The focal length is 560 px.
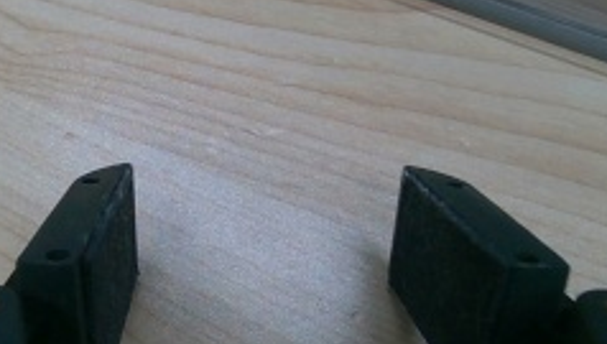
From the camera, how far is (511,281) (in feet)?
0.23

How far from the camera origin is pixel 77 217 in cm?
7.0

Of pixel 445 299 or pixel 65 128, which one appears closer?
pixel 445 299

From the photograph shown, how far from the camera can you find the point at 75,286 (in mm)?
61

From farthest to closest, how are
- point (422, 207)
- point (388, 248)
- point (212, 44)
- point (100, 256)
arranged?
1. point (212, 44)
2. point (388, 248)
3. point (422, 207)
4. point (100, 256)

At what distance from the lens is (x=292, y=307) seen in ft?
0.34

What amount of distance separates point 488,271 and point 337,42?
0.274 ft

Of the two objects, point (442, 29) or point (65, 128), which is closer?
point (65, 128)

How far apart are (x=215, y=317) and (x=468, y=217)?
4.8 centimetres

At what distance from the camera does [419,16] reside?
0.492ft

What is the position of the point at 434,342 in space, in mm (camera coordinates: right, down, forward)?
(19, 25, 84)

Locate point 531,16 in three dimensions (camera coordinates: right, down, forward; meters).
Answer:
(0.057, -0.040, 0.153)

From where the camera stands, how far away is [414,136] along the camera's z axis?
129 mm

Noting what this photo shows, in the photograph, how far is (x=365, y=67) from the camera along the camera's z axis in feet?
0.45

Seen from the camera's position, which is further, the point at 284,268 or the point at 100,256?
the point at 284,268

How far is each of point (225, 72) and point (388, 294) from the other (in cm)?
6.3

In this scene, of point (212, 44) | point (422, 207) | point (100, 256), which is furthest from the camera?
point (212, 44)

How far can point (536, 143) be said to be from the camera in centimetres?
13.2

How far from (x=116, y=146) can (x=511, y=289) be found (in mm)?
83

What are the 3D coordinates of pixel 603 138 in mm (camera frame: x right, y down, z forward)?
(66, -7, 135)

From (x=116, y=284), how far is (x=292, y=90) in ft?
0.23

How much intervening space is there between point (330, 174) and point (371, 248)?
0.060ft

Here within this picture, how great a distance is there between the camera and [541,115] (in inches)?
5.38
